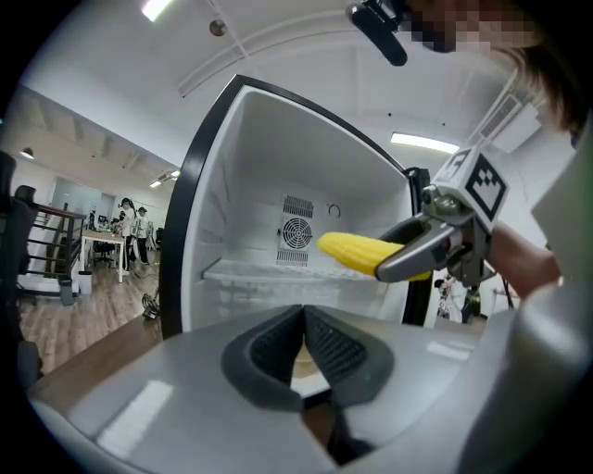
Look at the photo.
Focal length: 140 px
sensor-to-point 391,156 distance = 26.0 cm
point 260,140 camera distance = 21.5 cm
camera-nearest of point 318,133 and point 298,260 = Point 318,133
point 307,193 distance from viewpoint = 39.9 cm
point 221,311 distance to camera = 28.5 cm
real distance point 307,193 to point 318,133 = 20.3 cm
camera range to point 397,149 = 248.1 cm
